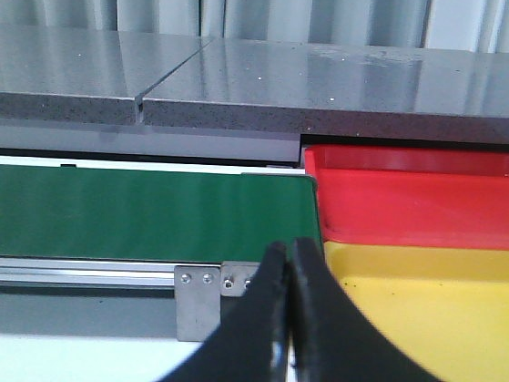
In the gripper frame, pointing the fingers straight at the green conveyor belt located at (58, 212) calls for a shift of 20cm left and 11cm down.
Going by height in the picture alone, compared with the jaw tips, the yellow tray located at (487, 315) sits lower.
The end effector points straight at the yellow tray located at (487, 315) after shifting 16cm right and 19cm down.
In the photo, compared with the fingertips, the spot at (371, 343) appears lower.
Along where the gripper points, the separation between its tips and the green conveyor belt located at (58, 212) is 24cm.
